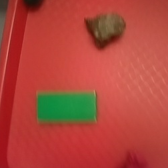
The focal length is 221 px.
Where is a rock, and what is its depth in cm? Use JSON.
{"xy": [106, 28], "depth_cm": 21.9}
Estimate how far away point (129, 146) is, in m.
0.236
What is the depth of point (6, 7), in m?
0.260
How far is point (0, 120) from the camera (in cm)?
23.8
